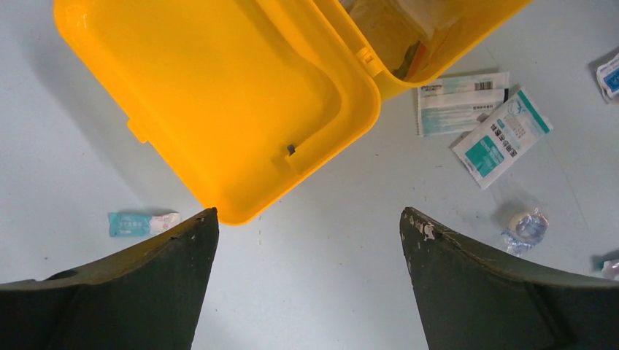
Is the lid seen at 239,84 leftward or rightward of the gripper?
left

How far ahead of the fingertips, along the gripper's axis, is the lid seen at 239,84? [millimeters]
131

